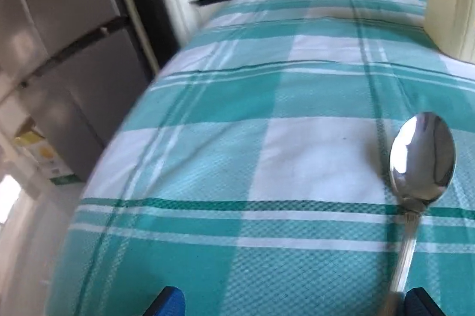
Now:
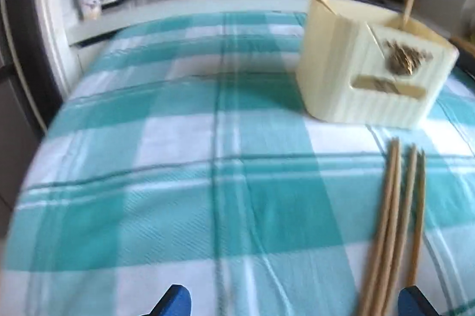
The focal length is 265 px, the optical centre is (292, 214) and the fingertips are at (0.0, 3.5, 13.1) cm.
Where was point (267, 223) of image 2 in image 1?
[421, 103]
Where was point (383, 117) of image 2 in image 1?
out of view
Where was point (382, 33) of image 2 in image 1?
out of view
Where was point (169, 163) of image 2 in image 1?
[323, 60]
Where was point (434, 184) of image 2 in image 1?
out of view
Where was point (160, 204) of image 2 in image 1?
[318, 81]
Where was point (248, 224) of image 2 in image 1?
[404, 101]
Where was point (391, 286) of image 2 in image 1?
out of view
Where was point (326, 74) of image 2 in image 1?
[455, 15]
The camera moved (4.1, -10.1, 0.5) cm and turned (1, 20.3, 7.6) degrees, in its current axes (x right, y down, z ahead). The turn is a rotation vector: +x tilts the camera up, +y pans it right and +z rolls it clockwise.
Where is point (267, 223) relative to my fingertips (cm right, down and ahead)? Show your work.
Same point in image 1: (421, 103)
Lens distortion: too large to triangulate
Depth by eye ~ 20.4 cm
Right of the camera = (x - centre x) * depth / focal length = (267 - 292) * 20.4 / 265 = -1.9 cm
Down from the camera = (y - centre y) * depth / focal length = (223 - 214) * 20.4 / 265 = 0.7 cm
Offset = (right, down, depth) - fingertips = (-1.9, 0.7, 20.4) - (0.0, 3.5, 13.1) = (-1.9, -2.8, 7.3) cm
Between the fingers? no
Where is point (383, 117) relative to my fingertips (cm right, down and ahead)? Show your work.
Same point in image 1: out of view, so can't triangulate
Depth by eye ~ 28.4 cm
Right of the camera ~ 10.6 cm
Down from the camera ~ -11.5 cm
Offset = (right, down, depth) - fingertips = (10.6, -11.5, 28.4) - (0.0, 3.5, 13.1) = (10.6, -15.0, 15.3) cm
Between the fingers? no
